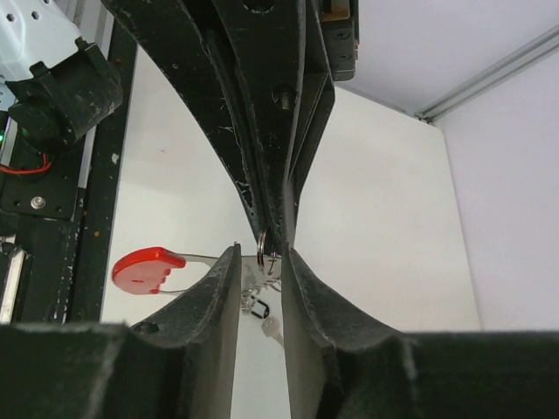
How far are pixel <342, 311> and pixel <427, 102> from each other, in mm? It comes to 931 millimetres.
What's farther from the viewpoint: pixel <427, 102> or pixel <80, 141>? Pixel <427, 102> is the farther one.
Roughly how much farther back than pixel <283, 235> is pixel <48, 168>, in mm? Estimated 251 millimetres.
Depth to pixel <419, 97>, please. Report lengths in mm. About 887 millimetres from the camera.
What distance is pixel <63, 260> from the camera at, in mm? The depth is 399 millimetres.
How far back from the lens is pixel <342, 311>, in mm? Estimated at 85 millimetres.
